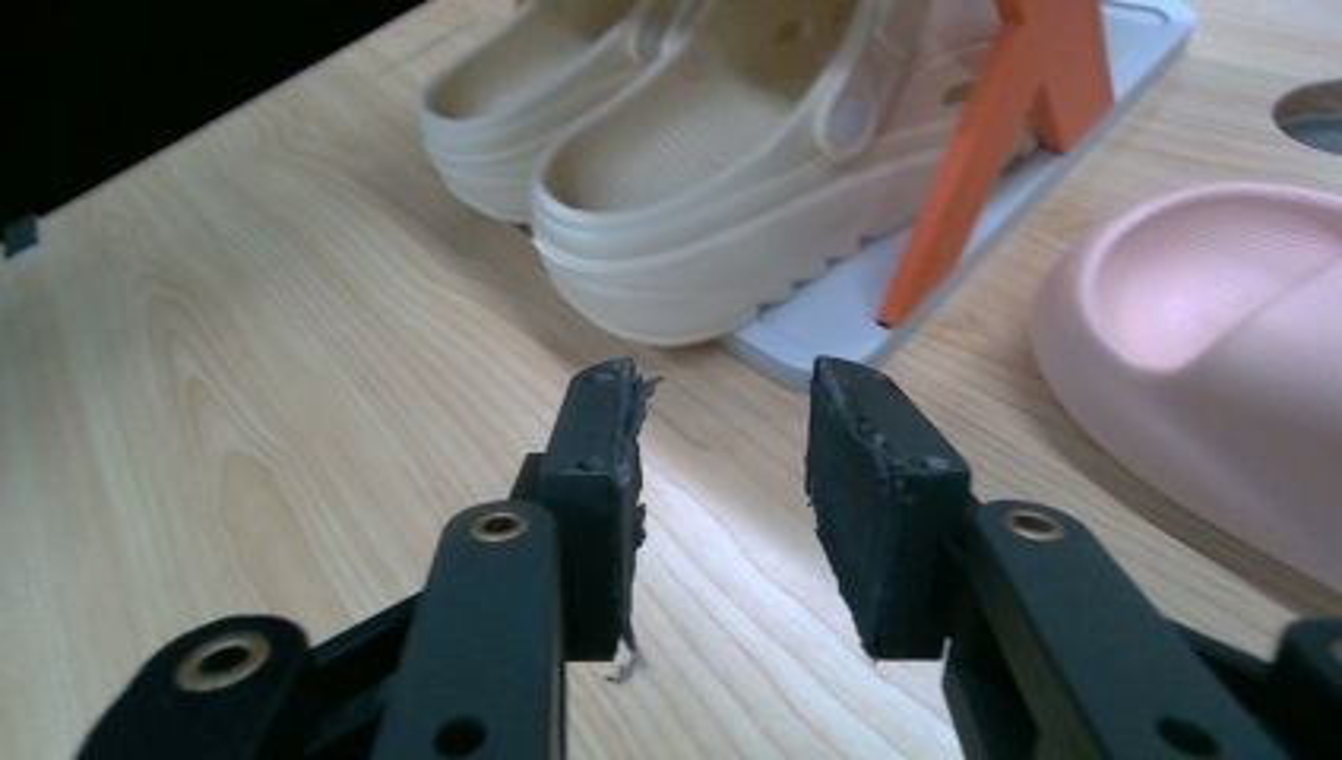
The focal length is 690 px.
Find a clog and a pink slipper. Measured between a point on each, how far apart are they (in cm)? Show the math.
Clog: at (758, 159), depth ≈ 20.6 cm
Pink slipper: at (1191, 308), depth ≈ 19.4 cm
Offset across the image ≈ 13.0 cm
Depth offset = 20.6 − 19.4 = 1.2 cm
Straight-line distance = √(offset across the image² + depth offset²) = √(13.0² + 1.2²) = 13.1 cm
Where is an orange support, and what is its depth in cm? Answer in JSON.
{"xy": [1042, 87], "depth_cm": 21.5}
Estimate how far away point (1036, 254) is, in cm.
24.6
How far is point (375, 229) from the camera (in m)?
0.35
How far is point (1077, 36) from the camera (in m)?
0.21
